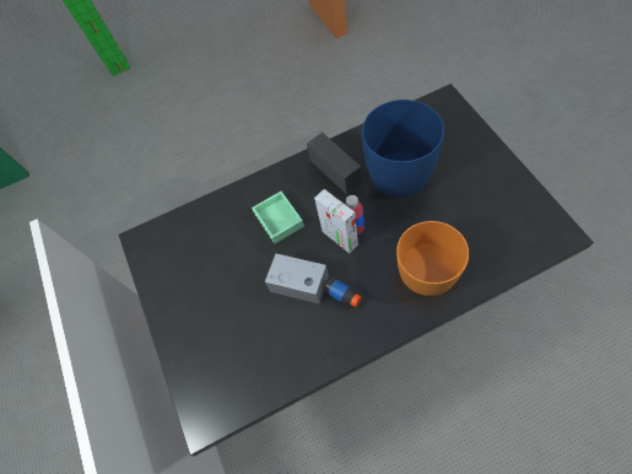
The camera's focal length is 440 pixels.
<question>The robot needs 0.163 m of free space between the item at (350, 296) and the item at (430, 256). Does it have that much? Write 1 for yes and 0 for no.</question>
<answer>0</answer>
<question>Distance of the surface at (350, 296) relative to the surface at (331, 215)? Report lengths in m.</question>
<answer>0.200 m</answer>
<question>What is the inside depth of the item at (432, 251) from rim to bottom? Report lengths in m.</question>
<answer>0.091 m</answer>
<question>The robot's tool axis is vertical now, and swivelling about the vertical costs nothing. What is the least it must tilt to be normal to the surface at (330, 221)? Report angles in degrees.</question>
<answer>90°</answer>
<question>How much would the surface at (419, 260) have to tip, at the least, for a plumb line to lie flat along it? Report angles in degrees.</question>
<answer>90°</answer>
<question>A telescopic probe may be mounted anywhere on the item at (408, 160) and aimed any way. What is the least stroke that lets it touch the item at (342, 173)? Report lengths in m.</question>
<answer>0.015 m</answer>
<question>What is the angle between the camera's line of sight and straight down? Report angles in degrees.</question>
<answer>31°</answer>
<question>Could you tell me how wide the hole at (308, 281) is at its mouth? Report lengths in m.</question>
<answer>0.023 m</answer>
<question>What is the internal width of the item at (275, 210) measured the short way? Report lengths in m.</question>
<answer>0.083 m</answer>
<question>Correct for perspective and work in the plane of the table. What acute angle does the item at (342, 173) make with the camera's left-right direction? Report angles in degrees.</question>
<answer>51°</answer>
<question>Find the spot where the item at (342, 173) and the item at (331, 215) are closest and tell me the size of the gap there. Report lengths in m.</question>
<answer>0.103 m</answer>
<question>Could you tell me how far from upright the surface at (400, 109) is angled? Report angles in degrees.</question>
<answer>1°</answer>
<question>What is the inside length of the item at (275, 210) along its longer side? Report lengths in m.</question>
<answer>0.106 m</answer>
